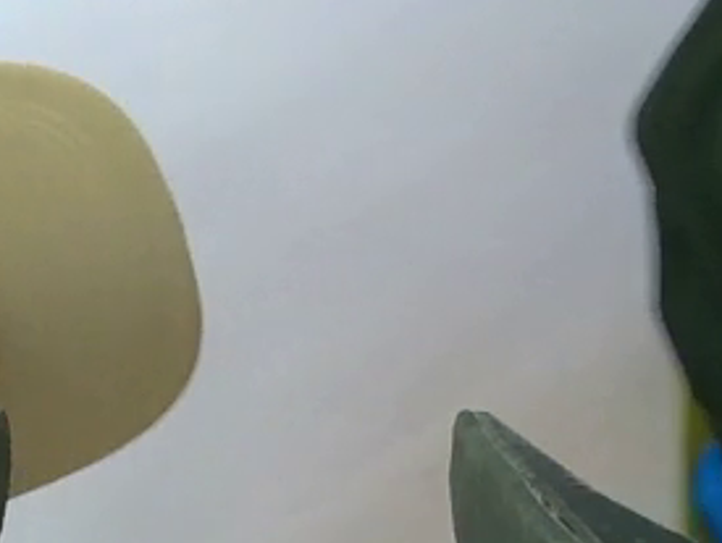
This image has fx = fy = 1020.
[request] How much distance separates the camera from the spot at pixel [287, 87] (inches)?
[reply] 32.5 in.
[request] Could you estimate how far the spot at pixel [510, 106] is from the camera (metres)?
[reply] 0.853 m.
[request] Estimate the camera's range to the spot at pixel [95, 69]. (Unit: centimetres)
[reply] 80.0 cm.
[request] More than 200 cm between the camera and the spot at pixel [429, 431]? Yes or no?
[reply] No.
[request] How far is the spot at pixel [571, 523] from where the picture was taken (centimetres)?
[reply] 10.1 cm.
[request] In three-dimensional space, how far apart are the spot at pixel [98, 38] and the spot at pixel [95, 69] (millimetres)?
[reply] 25 mm.
